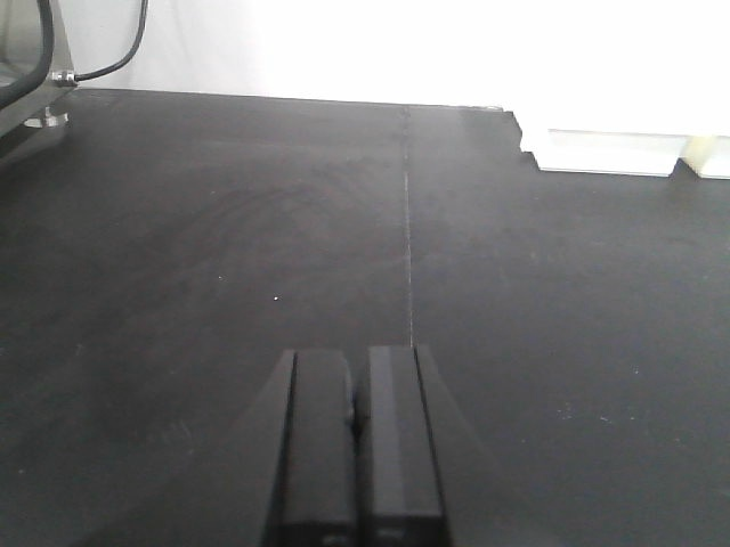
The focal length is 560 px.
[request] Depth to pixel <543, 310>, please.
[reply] 38.4cm
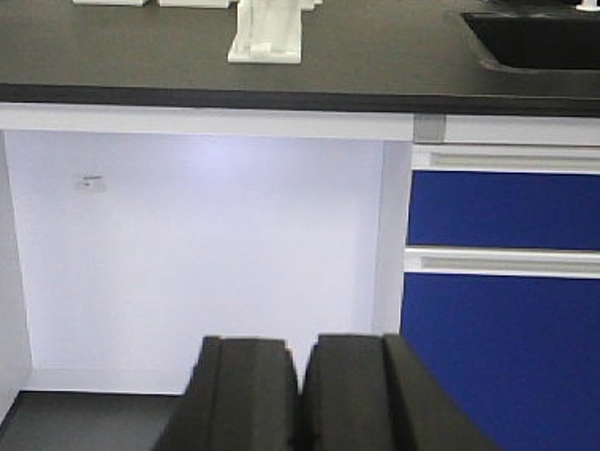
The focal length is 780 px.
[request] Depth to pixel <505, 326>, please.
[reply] 107.4cm
